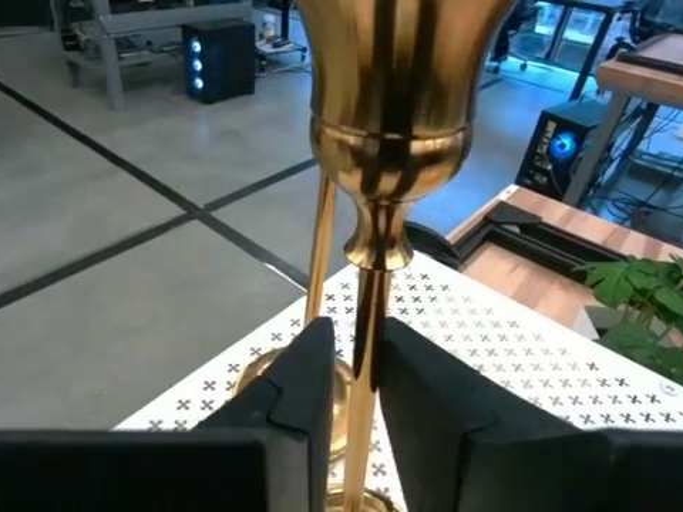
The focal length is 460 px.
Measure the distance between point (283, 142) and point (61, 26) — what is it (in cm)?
212.4

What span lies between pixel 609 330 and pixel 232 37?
3.34m

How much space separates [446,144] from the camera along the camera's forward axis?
0.08 metres

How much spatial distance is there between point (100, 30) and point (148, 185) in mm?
1333

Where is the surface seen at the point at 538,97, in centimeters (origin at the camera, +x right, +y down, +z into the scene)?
(174.2, -140.9, 419.6)

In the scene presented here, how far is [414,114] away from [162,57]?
4.26m

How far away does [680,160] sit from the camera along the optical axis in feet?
8.75

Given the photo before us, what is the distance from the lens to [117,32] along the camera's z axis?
2878mm

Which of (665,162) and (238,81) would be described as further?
(238,81)

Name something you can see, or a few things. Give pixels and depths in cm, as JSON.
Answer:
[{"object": "cup", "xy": [394, 73], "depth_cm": 7.0}]

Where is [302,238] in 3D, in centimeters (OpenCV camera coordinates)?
(-18.1, -8.0, 208.9)

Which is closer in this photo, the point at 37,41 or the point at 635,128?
the point at 635,128

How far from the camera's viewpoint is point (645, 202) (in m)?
2.46

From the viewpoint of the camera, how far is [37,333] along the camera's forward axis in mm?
1487

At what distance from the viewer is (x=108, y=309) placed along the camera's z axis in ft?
5.27

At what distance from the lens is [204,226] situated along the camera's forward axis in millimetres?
2073

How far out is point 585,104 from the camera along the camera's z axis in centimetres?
246.8

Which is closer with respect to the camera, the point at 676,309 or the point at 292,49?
the point at 676,309
